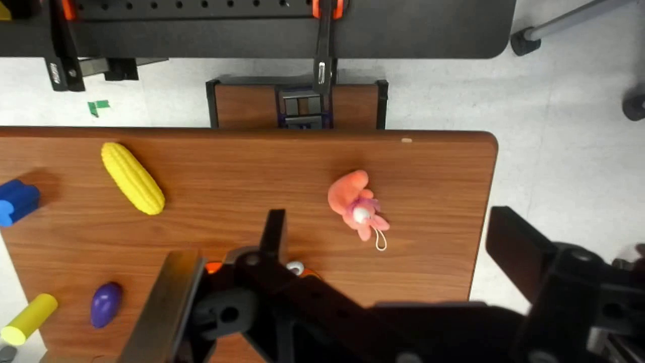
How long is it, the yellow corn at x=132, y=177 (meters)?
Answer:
Around 0.097 meters long.
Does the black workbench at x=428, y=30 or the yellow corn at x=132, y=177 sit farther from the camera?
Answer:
The yellow corn is further.
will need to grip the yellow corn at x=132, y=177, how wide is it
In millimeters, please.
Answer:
About 38 millimeters across.
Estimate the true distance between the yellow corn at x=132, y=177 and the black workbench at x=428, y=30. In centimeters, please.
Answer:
Estimated: 35.1 centimeters.
